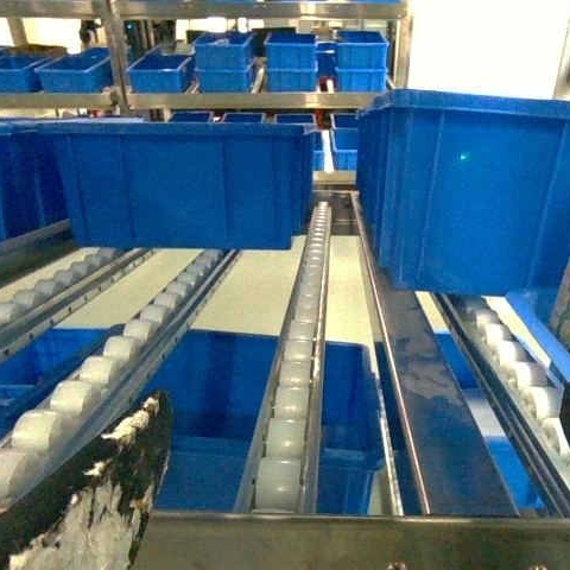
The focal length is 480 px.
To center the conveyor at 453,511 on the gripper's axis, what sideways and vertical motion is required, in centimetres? Go 4.6 cm to the right and 12.4 cm down.
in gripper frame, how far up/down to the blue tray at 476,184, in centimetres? It's 5.4 cm down.
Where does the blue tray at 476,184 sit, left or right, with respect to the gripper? Easy: right.
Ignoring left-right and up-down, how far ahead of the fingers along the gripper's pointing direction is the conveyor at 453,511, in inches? That'd be 2.4 in.
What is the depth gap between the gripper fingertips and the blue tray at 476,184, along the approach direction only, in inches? Approx. 12.5 in.
